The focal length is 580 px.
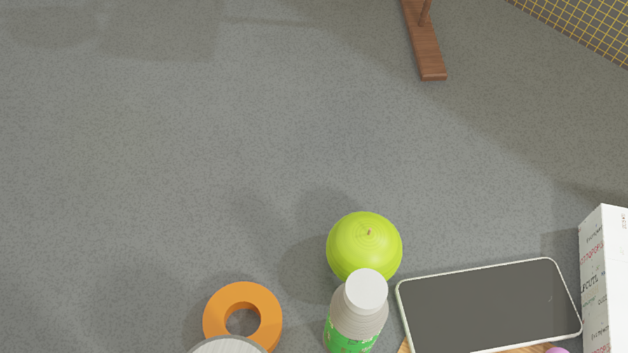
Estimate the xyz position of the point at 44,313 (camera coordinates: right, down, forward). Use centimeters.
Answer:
(-23.7, 12.1, 51.5)

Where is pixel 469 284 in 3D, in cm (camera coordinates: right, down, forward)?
(14.3, 10.0, 54.0)

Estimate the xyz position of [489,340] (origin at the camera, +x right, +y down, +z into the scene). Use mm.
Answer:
(154, 145, 514)

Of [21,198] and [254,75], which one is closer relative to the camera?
[21,198]

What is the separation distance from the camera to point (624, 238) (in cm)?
52.8

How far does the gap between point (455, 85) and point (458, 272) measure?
0.780ft

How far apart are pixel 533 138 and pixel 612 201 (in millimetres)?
103

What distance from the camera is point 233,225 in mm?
570

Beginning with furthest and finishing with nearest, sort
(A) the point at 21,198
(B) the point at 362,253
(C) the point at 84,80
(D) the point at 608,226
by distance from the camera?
1. (C) the point at 84,80
2. (A) the point at 21,198
3. (D) the point at 608,226
4. (B) the point at 362,253

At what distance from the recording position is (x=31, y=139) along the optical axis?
0.608 meters

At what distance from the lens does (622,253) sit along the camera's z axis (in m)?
0.520

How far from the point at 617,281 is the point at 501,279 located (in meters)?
0.096

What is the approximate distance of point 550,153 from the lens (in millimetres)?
636

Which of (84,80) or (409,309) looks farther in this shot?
(84,80)

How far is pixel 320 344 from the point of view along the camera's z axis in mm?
514

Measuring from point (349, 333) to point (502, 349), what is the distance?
0.164 m

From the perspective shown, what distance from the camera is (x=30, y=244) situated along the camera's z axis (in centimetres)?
54.8

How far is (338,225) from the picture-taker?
51.9cm

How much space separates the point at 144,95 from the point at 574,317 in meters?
0.489

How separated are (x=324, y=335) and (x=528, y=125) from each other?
0.338 meters

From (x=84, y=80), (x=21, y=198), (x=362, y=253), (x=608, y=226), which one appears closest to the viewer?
(x=362, y=253)

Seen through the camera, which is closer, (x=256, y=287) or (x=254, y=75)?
(x=256, y=287)

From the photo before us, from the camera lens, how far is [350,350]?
0.468 meters
